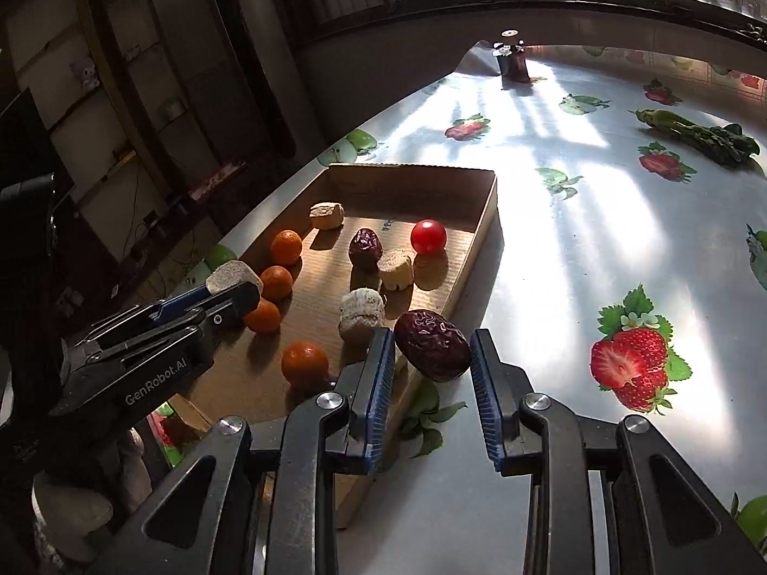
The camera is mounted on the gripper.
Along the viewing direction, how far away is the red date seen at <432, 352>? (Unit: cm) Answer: Approximately 11.2cm.
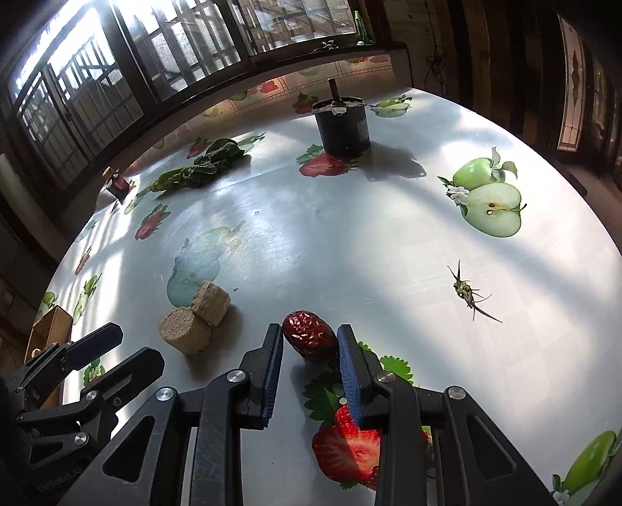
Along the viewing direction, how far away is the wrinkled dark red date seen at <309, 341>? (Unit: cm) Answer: Approximately 11.3cm.
